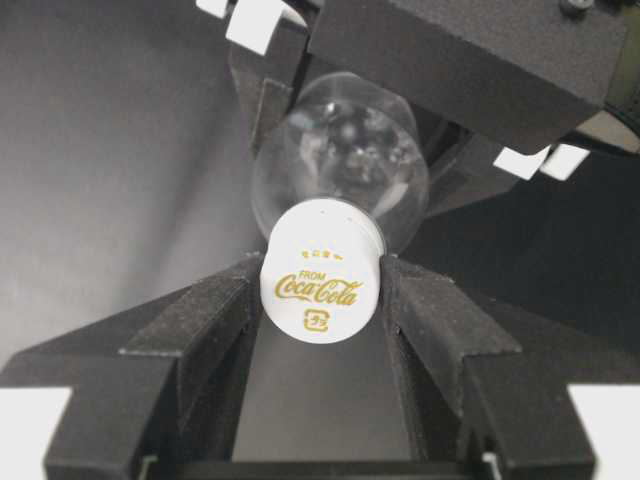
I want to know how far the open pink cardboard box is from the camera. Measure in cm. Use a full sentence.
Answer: I can't tell, because I don't see any open pink cardboard box.
I want to know how far the small round white bottle cap is from the camera. Measure in cm. Use a full sentence.
Answer: The small round white bottle cap is at a depth of 15.6 cm.
